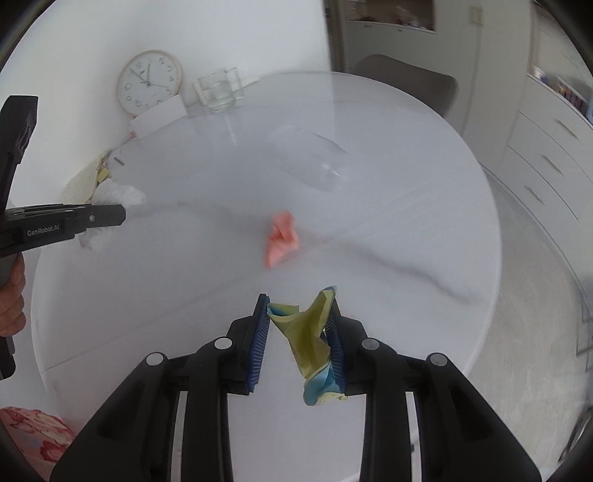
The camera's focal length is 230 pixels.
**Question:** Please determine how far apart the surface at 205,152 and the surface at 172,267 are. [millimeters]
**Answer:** 264 mm

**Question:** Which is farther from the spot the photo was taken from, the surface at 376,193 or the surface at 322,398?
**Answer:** the surface at 376,193

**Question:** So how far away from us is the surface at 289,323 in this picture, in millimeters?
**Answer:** 103 mm

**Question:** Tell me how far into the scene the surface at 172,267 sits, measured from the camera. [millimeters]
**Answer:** 272 mm

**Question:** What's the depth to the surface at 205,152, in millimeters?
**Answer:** 418 mm

